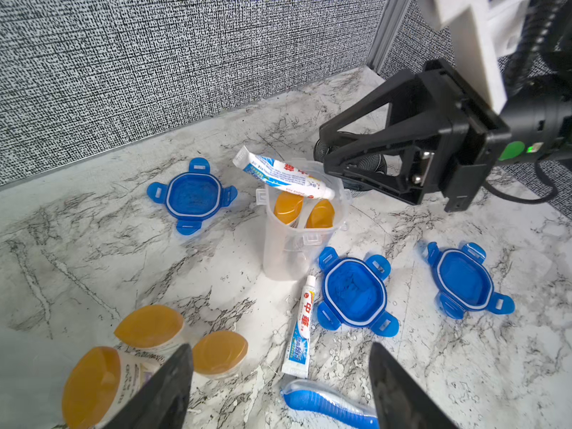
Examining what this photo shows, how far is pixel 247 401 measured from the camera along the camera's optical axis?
0.787 feet

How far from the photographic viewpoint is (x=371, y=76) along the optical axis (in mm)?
606

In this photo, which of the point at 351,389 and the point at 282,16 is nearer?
the point at 351,389

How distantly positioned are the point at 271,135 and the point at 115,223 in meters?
0.282

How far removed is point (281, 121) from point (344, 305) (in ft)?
1.077

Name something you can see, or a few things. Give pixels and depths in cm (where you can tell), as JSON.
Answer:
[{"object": "blue toothbrush", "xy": [326, 405], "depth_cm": 23.9}, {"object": "dark ribbed dish", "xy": [370, 163]}, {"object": "white toothpaste tube", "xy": [283, 174], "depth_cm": 20.8}]

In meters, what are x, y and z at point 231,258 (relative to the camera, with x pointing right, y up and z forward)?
(-0.072, -0.055, 0.312)

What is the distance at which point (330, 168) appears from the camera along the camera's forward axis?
0.193 meters

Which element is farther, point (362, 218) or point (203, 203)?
point (362, 218)

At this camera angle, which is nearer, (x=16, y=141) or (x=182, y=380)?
(x=182, y=380)

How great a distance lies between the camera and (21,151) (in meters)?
0.323

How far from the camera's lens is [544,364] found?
0.313 m

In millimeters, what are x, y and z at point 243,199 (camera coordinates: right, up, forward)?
(-65, 20, 360)

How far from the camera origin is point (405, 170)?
17.6 cm

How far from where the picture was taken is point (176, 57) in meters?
0.378

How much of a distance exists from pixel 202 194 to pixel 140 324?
0.216 m

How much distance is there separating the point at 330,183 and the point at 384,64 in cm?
60.6

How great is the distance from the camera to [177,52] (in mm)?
376
